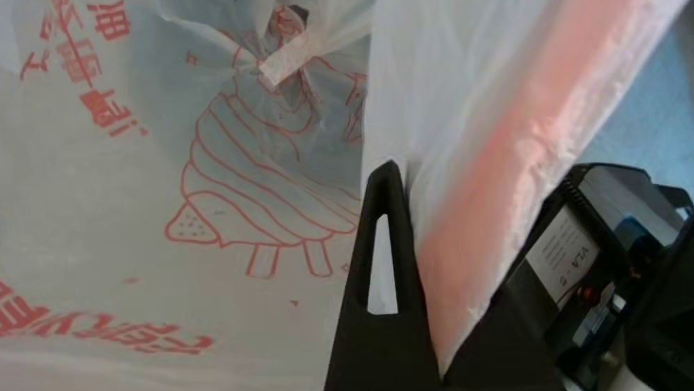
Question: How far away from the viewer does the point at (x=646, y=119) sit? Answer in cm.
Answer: Approximately 96.7 cm

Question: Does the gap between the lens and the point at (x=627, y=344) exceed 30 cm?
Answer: Yep

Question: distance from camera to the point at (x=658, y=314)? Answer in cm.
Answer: Approximately 36.2 cm

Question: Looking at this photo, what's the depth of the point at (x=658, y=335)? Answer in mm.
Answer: Approximately 359 mm

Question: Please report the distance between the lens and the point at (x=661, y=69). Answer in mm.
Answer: Approximately 988 mm

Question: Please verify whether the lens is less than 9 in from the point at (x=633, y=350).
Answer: Nope

